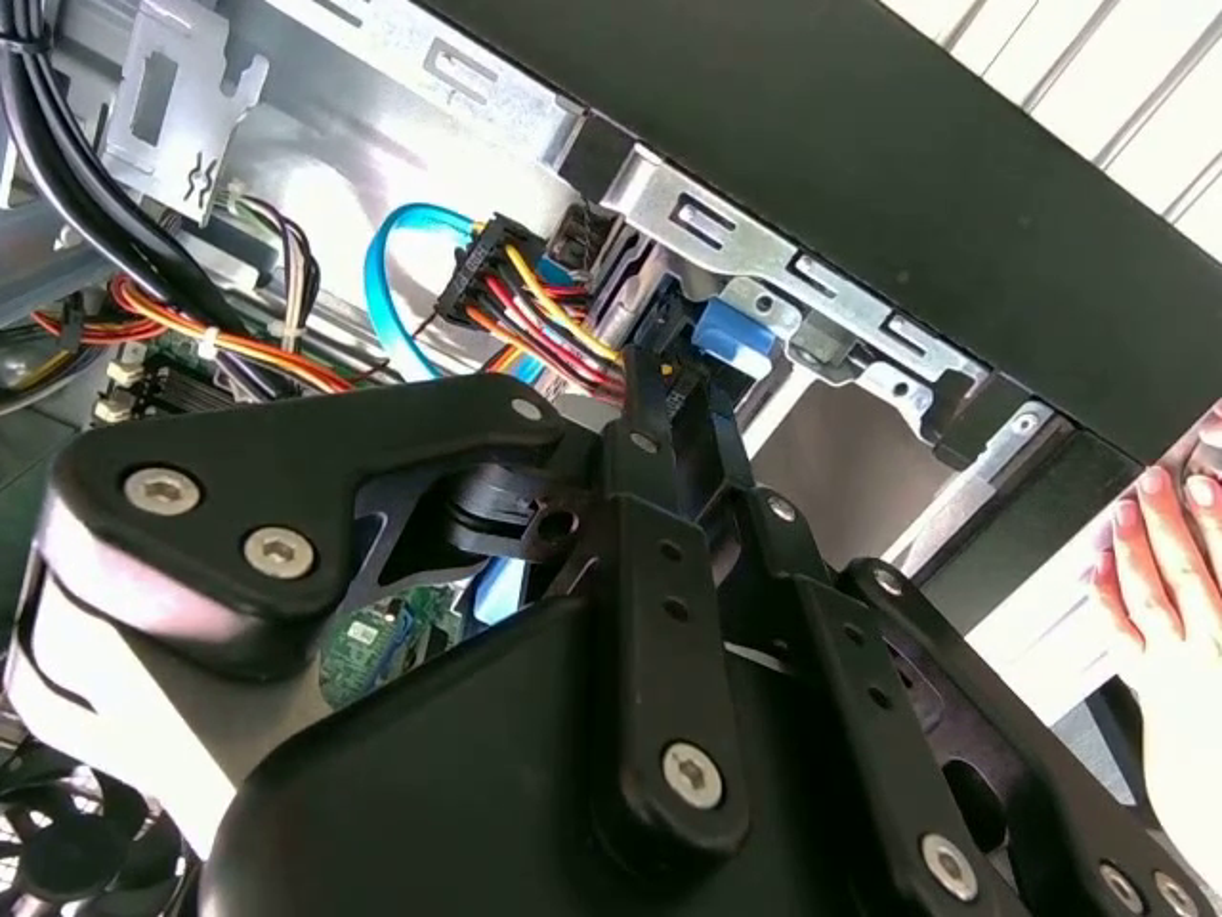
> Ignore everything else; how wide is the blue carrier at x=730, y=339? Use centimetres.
Best guess: 1.1cm.
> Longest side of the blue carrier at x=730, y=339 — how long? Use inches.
0.7in end to end.
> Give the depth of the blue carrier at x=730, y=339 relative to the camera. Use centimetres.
The camera is 15.1cm from the blue carrier at x=730, y=339.
